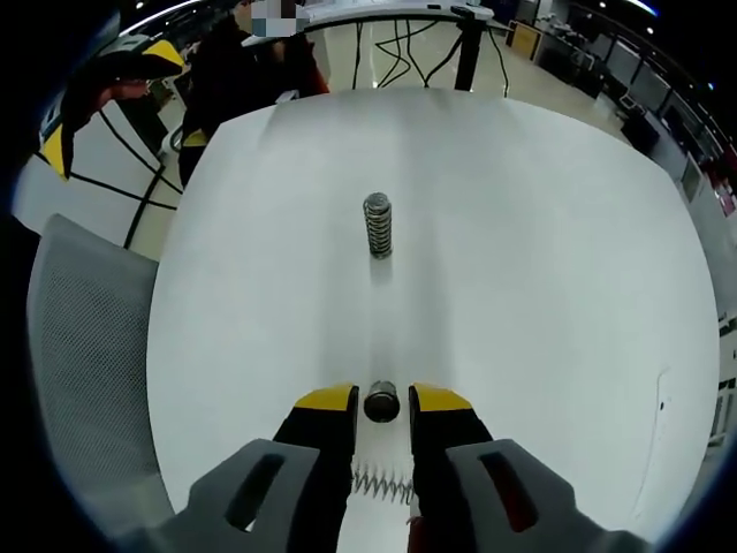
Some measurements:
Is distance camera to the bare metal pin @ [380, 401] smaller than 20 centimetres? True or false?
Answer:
true
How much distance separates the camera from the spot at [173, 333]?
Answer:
16 centimetres
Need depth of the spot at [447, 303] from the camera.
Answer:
16 centimetres
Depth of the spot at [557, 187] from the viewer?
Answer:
20 centimetres
